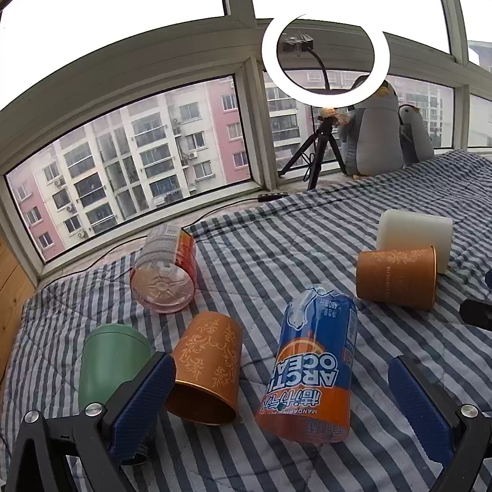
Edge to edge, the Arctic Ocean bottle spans 5.5 cm.
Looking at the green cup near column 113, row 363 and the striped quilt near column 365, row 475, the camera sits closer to the striped quilt.
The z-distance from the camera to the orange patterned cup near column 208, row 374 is 16.7 cm.
